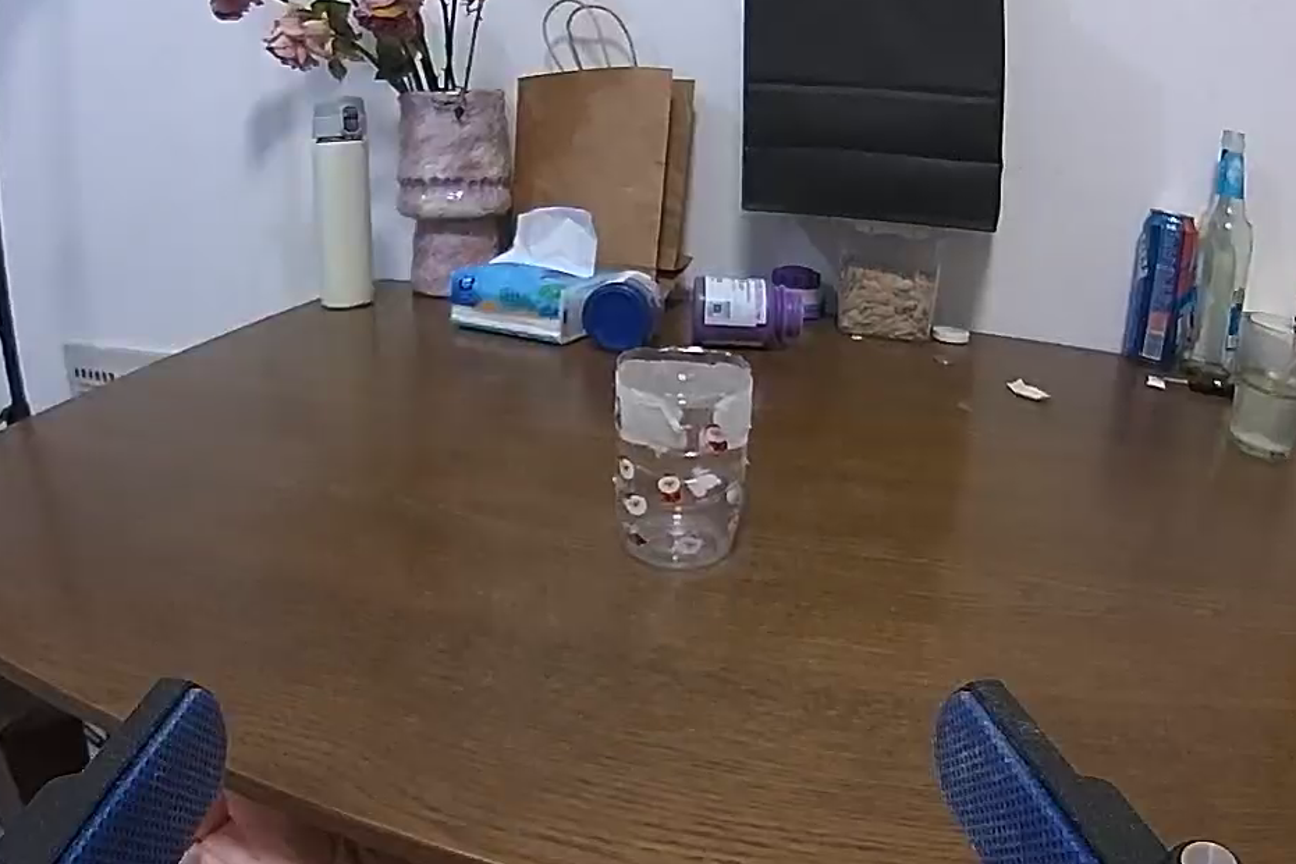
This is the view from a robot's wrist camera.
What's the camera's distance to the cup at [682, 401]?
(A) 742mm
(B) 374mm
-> (B) 374mm
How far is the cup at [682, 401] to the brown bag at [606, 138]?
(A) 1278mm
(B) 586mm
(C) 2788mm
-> (B) 586mm
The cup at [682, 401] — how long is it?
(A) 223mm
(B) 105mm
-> (B) 105mm
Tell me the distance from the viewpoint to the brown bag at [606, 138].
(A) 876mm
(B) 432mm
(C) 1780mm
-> (A) 876mm
